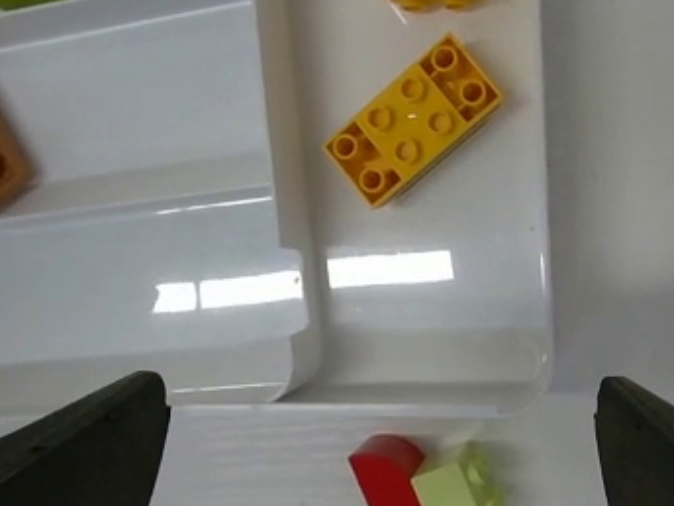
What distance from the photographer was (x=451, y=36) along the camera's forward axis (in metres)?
0.280

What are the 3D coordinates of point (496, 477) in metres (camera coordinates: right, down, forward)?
(0.063, 0.089, 0.296)

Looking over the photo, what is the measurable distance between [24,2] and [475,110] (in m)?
0.192

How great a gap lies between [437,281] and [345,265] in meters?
0.038

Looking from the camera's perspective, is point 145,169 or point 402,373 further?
point 145,169

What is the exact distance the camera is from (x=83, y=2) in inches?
12.80

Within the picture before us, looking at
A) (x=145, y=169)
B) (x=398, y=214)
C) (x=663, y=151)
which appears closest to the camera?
(x=663, y=151)

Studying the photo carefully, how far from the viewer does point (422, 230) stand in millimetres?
303

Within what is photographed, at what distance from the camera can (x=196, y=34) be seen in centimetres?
32.8

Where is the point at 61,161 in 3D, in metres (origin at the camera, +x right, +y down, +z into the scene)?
(-0.119, -0.039, 0.347)

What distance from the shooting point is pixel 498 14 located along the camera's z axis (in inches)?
11.55

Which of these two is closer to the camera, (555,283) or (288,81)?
(555,283)

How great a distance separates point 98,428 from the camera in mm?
122

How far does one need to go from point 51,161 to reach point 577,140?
22.3 cm

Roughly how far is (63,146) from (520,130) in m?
0.196

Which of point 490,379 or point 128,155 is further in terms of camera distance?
point 128,155

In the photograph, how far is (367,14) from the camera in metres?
0.309

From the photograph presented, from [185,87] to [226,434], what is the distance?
14.7cm

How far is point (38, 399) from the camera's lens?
13.85 inches

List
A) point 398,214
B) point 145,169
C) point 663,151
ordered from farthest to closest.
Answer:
point 145,169, point 398,214, point 663,151

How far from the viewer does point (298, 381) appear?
0.974 ft

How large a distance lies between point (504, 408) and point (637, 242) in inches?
3.15

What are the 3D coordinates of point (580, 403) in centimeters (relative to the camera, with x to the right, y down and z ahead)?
(9.4, 5.8, 28.6)
